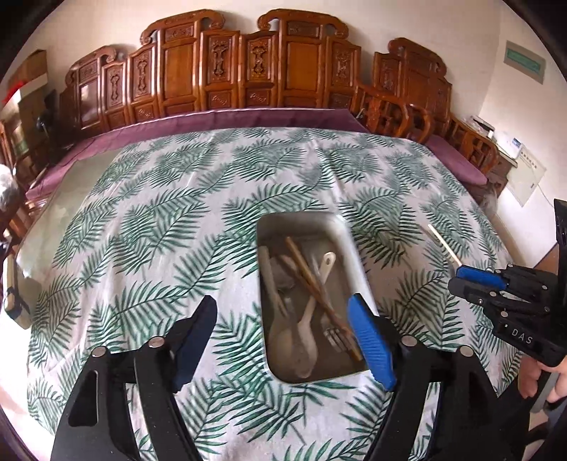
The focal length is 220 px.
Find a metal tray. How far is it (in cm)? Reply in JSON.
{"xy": [356, 260], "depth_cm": 25.5}
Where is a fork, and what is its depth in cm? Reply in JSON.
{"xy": [336, 333], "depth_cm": 24.4}
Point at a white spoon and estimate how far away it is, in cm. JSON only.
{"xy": [327, 262], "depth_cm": 29.8}
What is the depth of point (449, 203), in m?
0.450
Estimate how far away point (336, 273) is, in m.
0.298
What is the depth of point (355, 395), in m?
0.197
